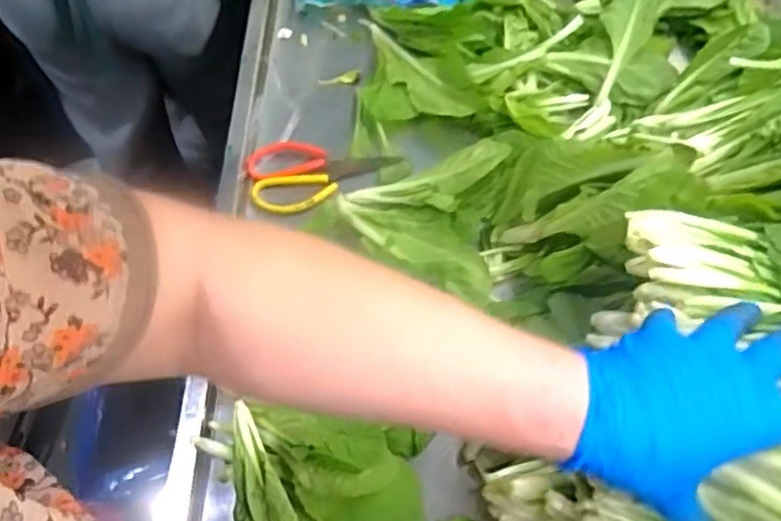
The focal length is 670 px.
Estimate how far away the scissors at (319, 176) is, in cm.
71.7
